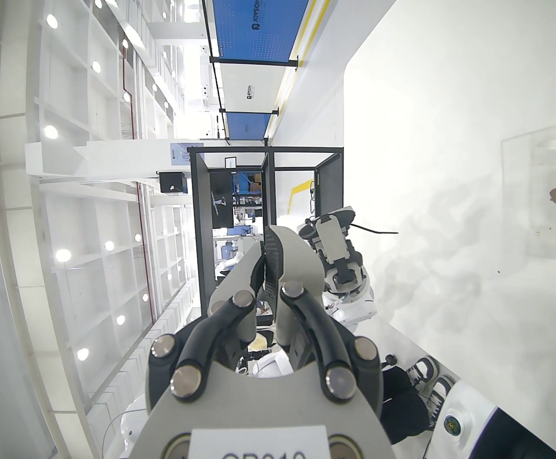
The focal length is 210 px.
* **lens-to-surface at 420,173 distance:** 0.33 m
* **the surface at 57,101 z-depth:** 2.41 m
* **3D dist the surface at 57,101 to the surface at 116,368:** 3.99 m
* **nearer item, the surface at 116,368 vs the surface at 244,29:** The surface at 244,29
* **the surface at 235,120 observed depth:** 3.51 m
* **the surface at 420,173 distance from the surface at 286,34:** 2.18 m
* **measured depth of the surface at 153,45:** 3.78 m
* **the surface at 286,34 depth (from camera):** 1.80 m
